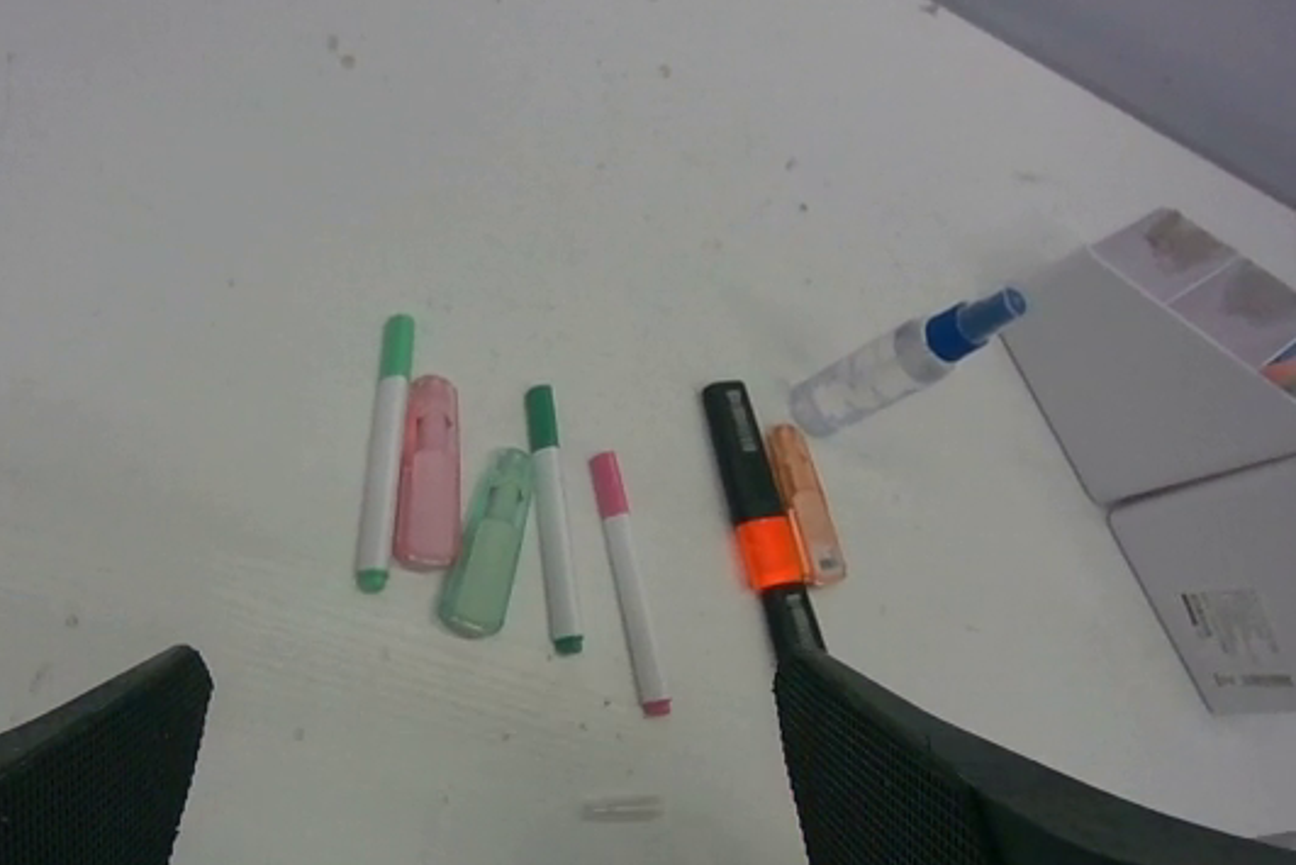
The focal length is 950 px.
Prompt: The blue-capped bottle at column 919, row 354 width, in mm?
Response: Around 29 mm.

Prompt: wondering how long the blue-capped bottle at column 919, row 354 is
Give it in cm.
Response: Around 12.7 cm.

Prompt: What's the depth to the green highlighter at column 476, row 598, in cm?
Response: Around 39.7 cm.

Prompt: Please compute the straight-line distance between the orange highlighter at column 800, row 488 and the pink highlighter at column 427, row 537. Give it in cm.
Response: Around 19.8 cm.

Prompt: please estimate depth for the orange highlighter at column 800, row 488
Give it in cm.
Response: Around 47.6 cm.

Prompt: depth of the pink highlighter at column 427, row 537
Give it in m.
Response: Around 0.394 m.

